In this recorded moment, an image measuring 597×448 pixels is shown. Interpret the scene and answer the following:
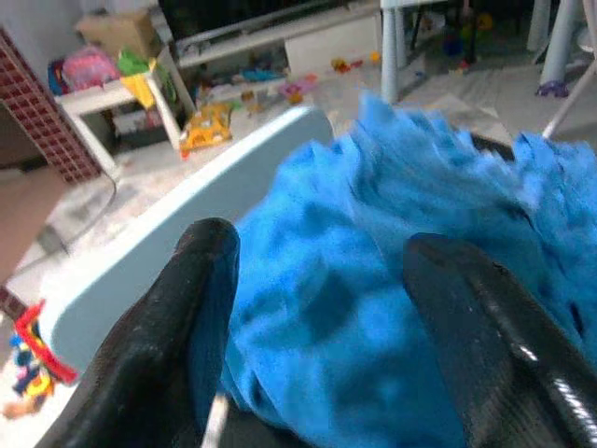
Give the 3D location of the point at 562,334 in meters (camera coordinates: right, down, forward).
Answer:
(0.041, 0.018, 0.060)

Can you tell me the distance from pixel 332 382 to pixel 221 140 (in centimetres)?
157.6

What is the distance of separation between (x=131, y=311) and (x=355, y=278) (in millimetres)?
95

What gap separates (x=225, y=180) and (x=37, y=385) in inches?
36.03

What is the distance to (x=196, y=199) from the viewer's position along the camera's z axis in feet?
1.12

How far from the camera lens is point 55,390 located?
928 millimetres

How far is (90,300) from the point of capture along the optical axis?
11.40 inches

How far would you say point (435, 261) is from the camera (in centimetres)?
8.3

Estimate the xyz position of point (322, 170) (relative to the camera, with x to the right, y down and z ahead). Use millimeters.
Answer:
(9, -26, 189)

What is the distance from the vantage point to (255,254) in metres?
0.18

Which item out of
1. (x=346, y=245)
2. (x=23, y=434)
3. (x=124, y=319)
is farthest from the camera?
(x=23, y=434)

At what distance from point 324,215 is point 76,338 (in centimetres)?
23.6

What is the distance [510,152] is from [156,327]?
14.25 inches

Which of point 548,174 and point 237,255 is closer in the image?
point 237,255

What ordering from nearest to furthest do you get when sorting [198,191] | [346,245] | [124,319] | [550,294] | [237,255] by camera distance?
[124,319]
[237,255]
[346,245]
[550,294]
[198,191]

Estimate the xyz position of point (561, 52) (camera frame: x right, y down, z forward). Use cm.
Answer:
(91.4, -60.7, 134.5)

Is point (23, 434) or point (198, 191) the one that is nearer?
point (198, 191)

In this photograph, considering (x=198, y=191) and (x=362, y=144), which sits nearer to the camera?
(x=362, y=144)

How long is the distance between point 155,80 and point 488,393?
1.66 metres

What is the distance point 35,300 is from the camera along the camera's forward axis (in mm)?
1127

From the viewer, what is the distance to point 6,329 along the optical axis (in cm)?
102.3

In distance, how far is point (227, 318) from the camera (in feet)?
0.30

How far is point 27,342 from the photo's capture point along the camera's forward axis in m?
0.92
